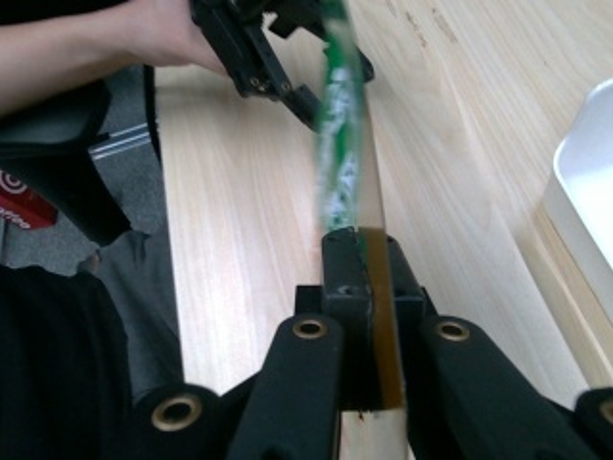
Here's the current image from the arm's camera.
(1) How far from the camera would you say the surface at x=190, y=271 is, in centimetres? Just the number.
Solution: 33.1
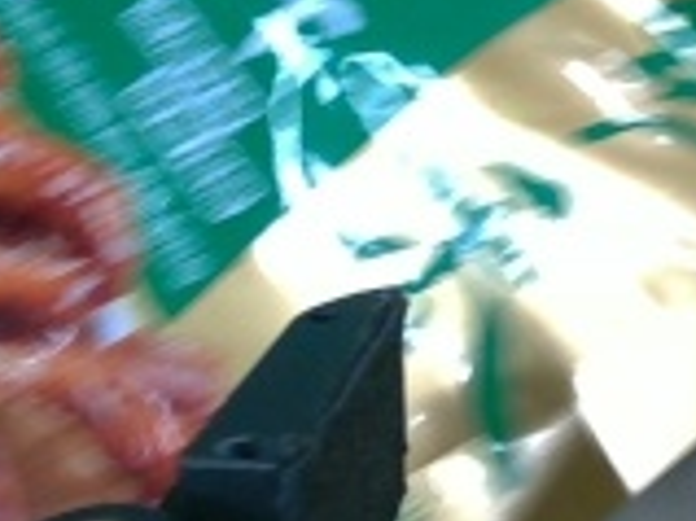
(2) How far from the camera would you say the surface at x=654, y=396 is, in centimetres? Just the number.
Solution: 12.5
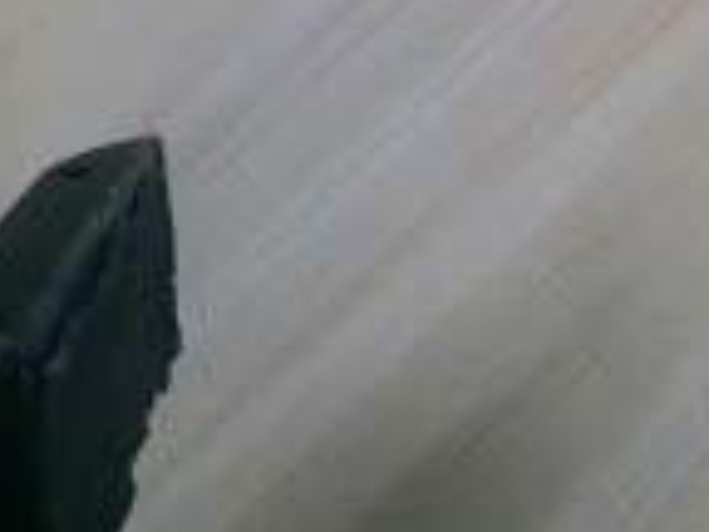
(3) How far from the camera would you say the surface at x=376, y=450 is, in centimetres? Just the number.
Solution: 13.9
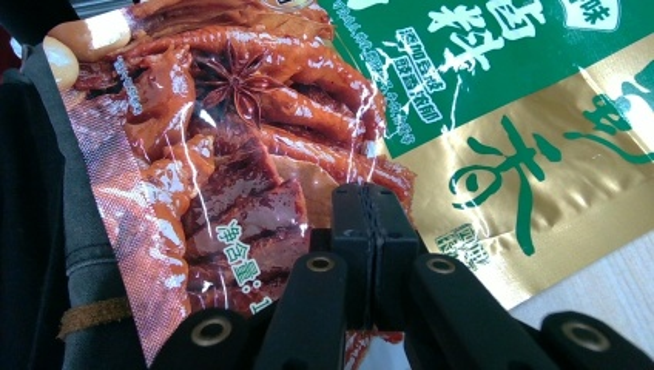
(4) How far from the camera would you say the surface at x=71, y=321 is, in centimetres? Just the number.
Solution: 16.7
